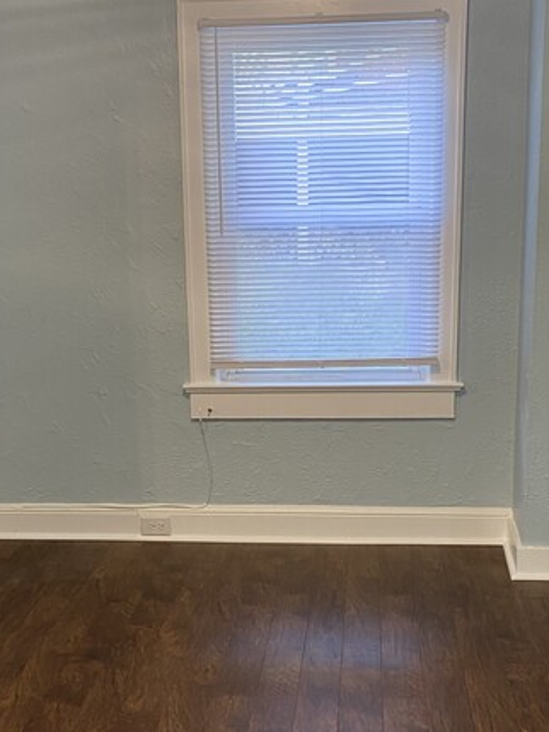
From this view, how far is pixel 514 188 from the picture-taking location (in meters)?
4.28

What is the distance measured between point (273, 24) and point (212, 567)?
2073mm

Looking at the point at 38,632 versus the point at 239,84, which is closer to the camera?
the point at 38,632

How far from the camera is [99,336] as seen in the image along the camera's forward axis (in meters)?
4.48

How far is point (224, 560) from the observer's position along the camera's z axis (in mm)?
4336

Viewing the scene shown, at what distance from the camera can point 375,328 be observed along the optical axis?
173 inches

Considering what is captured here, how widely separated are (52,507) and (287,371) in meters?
1.16

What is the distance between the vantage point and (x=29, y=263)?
4463 millimetres

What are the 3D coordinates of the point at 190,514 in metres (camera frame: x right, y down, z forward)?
(-0.35, 0.62, 4.57)

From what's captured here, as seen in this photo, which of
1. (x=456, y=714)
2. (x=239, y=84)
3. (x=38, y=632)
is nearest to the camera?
(x=456, y=714)

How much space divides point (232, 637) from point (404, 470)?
119 cm

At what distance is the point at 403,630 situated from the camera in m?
3.65

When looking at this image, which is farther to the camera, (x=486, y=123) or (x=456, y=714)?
(x=486, y=123)

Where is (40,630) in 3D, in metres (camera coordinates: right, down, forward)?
(-0.80, 0.90, 3.68)

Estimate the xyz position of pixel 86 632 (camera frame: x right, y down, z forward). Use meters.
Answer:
(-0.64, 0.90, 3.66)

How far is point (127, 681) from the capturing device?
3.29m

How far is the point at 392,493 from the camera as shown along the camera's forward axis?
4.50 metres

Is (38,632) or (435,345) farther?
(435,345)

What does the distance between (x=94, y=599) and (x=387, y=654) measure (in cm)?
113

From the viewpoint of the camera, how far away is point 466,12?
4.20 meters

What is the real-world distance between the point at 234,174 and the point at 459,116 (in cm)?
88

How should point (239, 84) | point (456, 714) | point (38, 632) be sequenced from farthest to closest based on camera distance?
point (239, 84) > point (38, 632) > point (456, 714)

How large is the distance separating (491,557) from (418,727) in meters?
1.43
